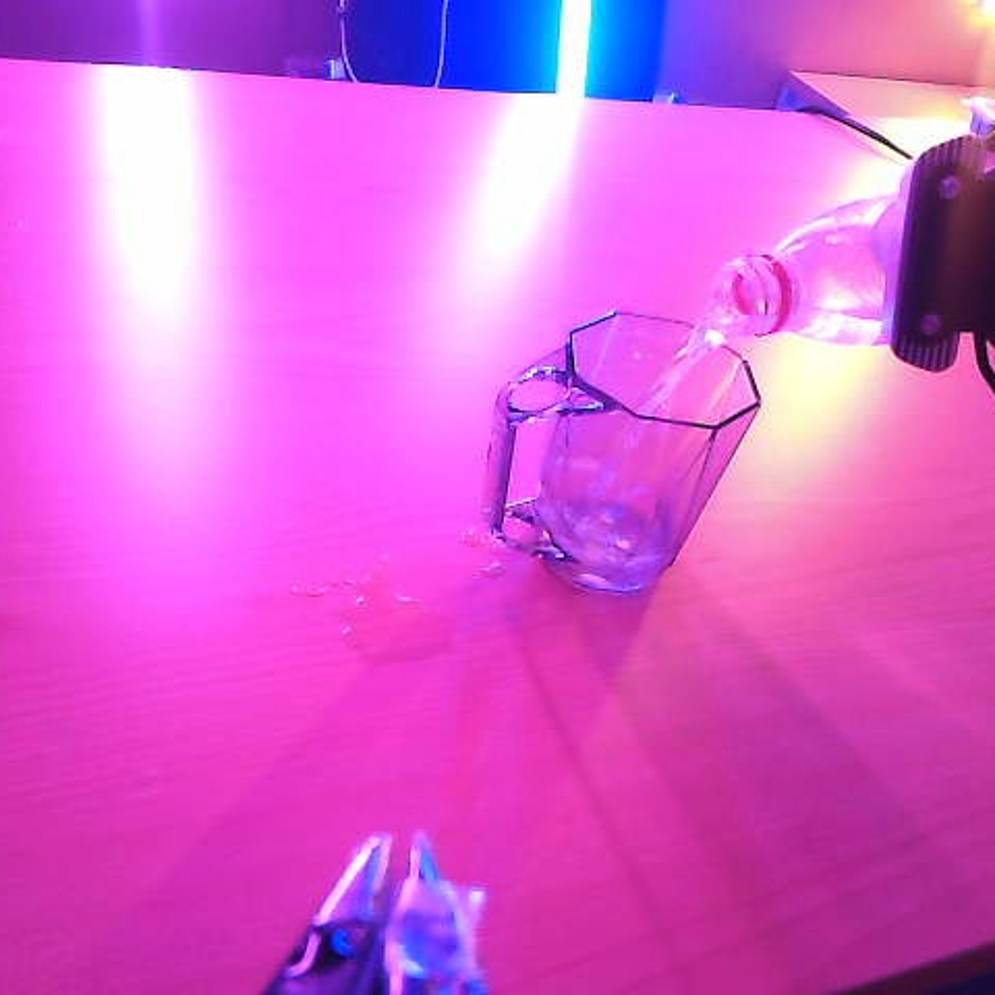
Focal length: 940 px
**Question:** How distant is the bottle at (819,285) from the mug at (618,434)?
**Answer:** It comes to 0.100 meters.

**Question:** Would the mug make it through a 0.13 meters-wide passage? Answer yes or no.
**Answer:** yes

